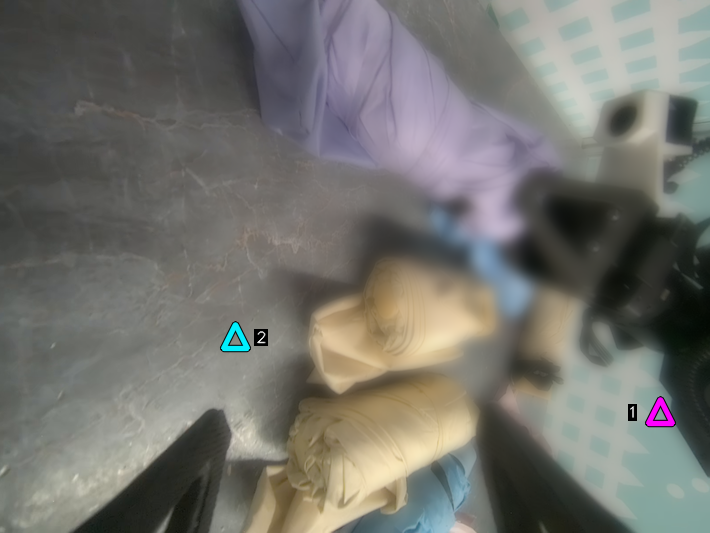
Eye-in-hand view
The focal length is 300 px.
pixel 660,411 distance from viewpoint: 55.9 cm
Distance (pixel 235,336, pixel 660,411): 76.6 cm
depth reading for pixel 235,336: 16.4 cm
